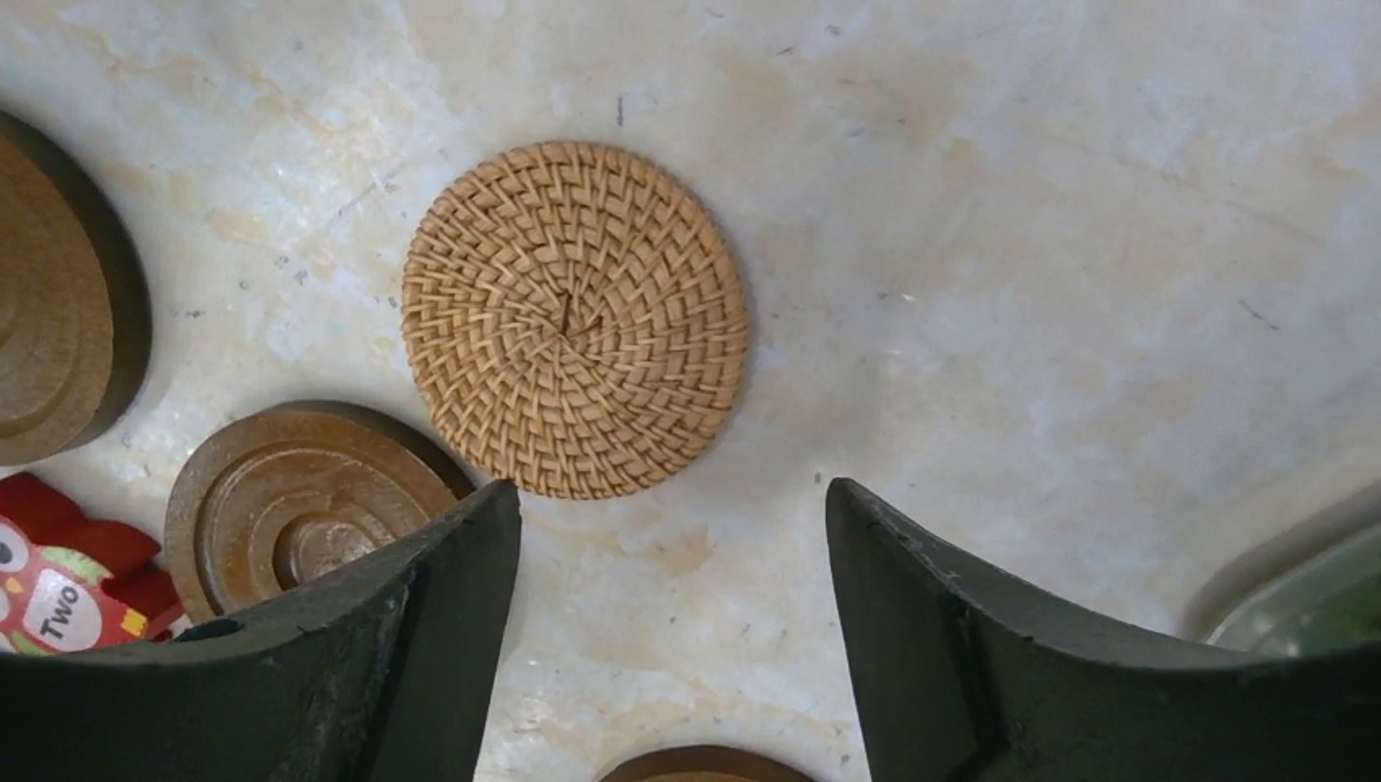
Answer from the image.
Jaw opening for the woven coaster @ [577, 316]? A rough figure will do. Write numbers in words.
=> ten centimetres
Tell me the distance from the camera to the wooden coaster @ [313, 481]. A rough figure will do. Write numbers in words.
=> twenty-one centimetres
